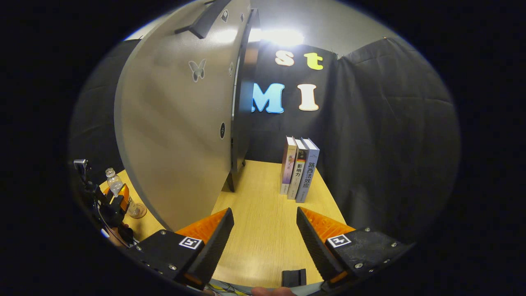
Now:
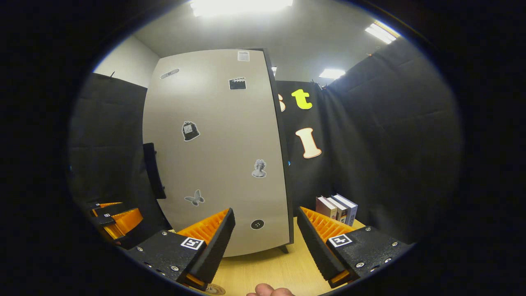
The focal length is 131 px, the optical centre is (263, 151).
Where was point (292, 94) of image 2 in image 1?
[305, 55]
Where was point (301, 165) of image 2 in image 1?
[294, 114]
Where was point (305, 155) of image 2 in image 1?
[300, 107]
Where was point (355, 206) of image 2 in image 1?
[315, 149]
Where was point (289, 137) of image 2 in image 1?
[290, 88]
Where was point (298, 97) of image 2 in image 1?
[310, 58]
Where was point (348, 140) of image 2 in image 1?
[349, 105]
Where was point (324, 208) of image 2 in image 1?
[285, 145]
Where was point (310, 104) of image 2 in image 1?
[321, 67]
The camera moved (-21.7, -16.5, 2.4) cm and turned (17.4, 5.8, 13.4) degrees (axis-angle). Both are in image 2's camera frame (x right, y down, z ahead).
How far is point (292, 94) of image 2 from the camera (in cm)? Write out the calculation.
Same point in image 1: (305, 55)
Lens distortion: too large to triangulate
Depth ≈ 124.2 cm
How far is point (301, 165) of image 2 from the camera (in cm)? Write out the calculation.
Same point in image 1: (294, 114)
Lens distortion: too large to triangulate
Depth ≈ 102.5 cm
